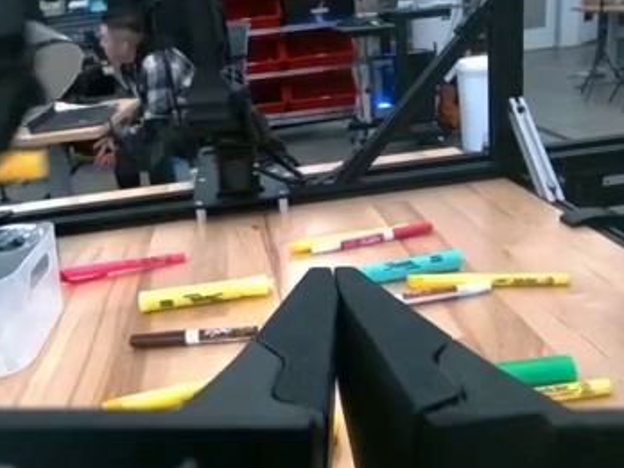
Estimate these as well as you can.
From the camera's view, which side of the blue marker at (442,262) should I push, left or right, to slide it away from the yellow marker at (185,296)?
left
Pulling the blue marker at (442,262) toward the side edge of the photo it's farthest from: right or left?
left
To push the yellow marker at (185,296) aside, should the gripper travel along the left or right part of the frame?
left
